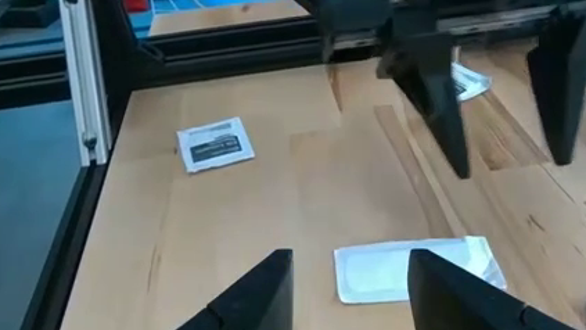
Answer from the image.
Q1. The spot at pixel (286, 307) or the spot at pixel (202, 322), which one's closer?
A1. The spot at pixel (202, 322).

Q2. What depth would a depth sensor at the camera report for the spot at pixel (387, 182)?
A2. 0.300 metres.

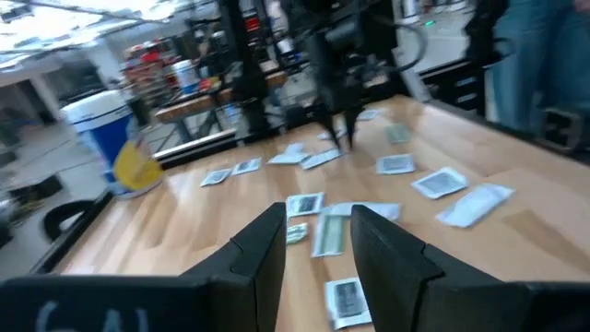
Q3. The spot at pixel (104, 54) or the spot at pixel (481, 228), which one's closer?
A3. The spot at pixel (481, 228).

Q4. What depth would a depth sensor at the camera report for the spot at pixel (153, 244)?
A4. 0.458 metres.

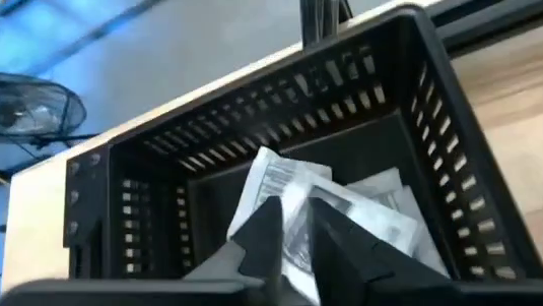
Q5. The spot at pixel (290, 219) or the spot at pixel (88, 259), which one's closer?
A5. The spot at pixel (290, 219).

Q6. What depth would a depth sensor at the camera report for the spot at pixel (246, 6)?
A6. 1.309 metres.

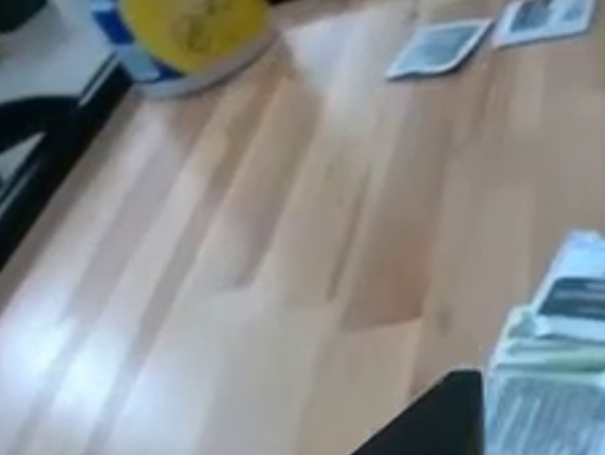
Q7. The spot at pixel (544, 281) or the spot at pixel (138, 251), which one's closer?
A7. The spot at pixel (544, 281).

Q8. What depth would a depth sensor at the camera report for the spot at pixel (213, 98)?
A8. 0.630 metres.

